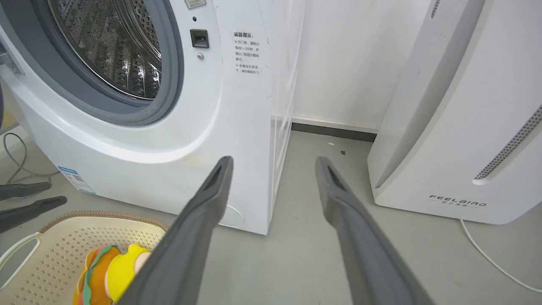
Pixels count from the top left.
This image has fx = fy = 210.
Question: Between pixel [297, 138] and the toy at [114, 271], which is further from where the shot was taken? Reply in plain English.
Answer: Comparing how far the toy at [114, 271] and pixel [297, 138] are from the camera, the farther is pixel [297, 138].

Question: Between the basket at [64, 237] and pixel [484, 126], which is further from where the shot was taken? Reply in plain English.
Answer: Comparing how far pixel [484, 126] and the basket at [64, 237] are from the camera, the farther is the basket at [64, 237].

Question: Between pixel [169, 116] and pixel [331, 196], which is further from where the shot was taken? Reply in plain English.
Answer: Comparing how far pixel [331, 196] and pixel [169, 116] are from the camera, the farther is pixel [169, 116].

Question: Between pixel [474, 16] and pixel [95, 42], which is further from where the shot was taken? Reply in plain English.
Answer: Comparing how far pixel [95, 42] and pixel [474, 16] are from the camera, the farther is pixel [95, 42].

